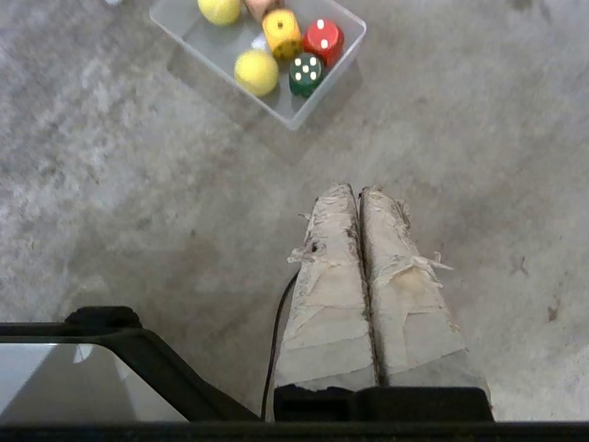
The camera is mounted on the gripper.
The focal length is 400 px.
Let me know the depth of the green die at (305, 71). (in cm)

Somewhere near 55.5 cm.

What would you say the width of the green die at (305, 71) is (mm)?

About 48 mm.

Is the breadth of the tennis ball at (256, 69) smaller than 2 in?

no

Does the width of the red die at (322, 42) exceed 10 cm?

no

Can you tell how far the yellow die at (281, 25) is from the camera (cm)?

Somewhere near 56.4 cm.

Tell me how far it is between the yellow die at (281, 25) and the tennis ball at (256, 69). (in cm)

~7.8 cm

